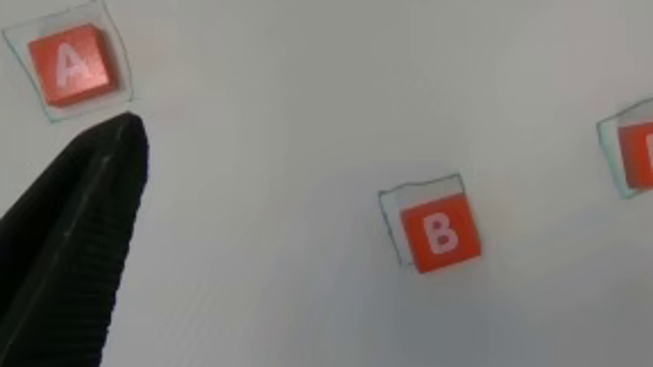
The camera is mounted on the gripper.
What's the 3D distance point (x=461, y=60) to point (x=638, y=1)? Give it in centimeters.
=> ~9.0 centimeters
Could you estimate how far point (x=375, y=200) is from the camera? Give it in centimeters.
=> Roughly 34.2 centimeters from the viewpoint.
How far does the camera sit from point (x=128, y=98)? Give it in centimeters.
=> Its depth is about 34.3 centimeters.
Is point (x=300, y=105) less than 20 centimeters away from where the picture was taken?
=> No
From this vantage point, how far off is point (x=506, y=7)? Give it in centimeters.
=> Roughly 34.1 centimeters from the viewpoint.
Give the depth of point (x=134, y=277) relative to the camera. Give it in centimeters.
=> The camera is 34.2 centimeters from point (x=134, y=277).
